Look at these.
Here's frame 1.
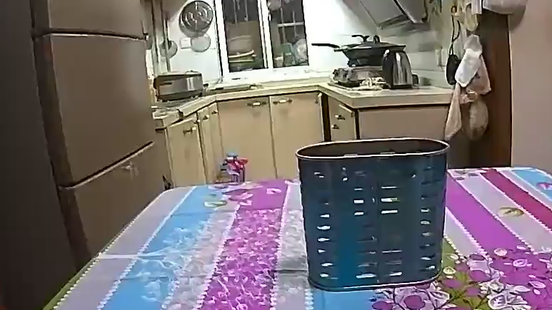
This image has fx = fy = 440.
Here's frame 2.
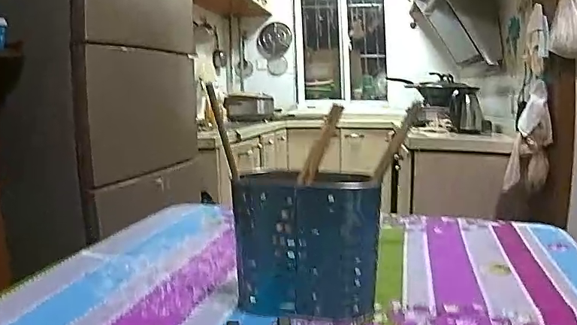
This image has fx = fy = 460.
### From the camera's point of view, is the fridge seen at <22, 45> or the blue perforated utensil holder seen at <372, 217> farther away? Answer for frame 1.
The farther one is the fridge.

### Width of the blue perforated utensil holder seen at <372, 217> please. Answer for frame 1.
Around 147 mm, I'd say.

